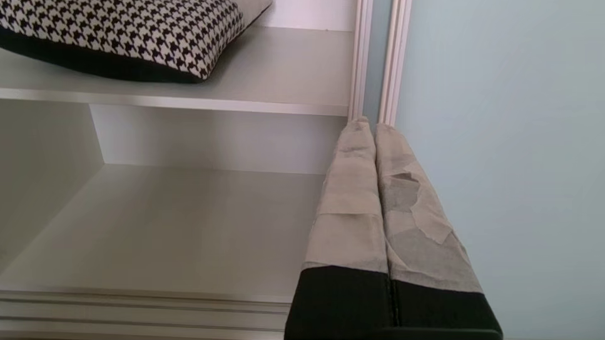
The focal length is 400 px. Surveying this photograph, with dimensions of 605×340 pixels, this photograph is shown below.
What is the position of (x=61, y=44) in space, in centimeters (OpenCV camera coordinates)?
(-36.3, -19.1, 63.4)

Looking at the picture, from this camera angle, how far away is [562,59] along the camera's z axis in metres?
0.459

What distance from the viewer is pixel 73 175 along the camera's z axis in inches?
42.79

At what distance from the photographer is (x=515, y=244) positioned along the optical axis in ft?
2.043

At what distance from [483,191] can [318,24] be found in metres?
0.623

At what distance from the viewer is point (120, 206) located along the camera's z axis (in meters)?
1.079

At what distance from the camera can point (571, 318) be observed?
705 mm

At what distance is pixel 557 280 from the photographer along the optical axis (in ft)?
2.156

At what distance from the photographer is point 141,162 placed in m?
1.227

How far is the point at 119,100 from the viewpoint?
0.633 m

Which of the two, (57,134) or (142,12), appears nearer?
(142,12)

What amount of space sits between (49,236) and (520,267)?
100.5 centimetres

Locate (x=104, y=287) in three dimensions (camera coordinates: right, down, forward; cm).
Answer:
(-41.0, 24.4, 88.8)

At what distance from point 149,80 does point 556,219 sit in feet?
2.178

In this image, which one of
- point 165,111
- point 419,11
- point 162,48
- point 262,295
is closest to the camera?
point 419,11

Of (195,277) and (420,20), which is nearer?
(420,20)

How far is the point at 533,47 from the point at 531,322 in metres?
0.524

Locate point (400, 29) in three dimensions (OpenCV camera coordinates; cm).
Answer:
(11.4, -16.2, 45.3)

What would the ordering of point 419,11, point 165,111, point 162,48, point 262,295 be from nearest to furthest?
1. point 419,11
2. point 162,48
3. point 262,295
4. point 165,111

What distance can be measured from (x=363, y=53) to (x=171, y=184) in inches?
32.52

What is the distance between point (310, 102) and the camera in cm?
62.3

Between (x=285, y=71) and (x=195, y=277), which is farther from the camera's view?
(x=195, y=277)

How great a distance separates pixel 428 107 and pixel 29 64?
2.221 feet
